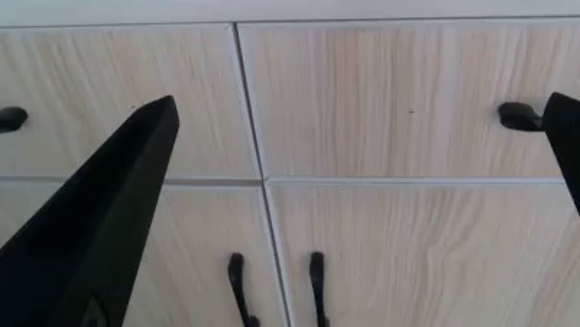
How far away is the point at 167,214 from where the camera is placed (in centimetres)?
33.5

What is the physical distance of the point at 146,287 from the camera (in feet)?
1.373

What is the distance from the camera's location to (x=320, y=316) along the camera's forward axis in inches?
16.67

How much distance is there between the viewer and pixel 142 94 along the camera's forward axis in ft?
0.948

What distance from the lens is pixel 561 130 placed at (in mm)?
109
